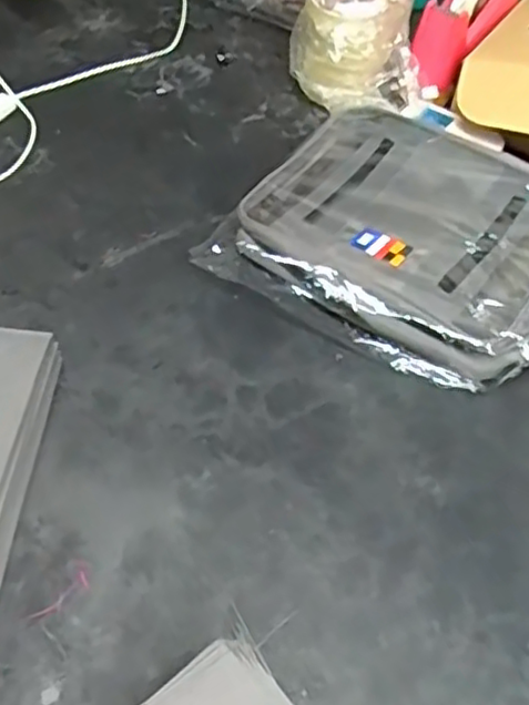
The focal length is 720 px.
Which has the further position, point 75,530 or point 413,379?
point 413,379

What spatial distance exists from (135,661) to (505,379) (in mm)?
351

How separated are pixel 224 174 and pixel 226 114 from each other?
0.339 feet

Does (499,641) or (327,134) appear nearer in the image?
(499,641)

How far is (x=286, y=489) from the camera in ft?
1.679

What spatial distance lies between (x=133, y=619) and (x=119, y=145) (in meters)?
0.484

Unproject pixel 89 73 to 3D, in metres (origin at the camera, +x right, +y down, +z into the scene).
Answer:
(-0.199, -0.316, 0.811)

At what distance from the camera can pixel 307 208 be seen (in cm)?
64.7

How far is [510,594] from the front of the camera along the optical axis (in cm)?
48.0

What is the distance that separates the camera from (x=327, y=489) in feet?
1.690

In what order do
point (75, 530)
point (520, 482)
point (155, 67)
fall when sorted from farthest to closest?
point (155, 67)
point (520, 482)
point (75, 530)

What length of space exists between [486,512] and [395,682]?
0.140m

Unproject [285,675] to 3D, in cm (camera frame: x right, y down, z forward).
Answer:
(1.2, 19.3, 43.3)

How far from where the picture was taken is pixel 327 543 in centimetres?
48.7

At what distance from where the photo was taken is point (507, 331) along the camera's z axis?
1.861 ft

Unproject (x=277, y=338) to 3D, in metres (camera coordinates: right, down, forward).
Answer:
(0.011, -0.011, 0.596)

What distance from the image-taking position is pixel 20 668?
418 mm

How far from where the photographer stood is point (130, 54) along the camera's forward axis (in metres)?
0.857

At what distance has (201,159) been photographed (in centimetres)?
74.2

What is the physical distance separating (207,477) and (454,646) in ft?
0.630

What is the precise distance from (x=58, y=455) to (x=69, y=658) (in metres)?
0.139

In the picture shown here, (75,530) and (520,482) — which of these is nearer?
(75,530)

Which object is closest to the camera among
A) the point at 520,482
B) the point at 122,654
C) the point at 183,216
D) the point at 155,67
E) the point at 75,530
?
the point at 122,654
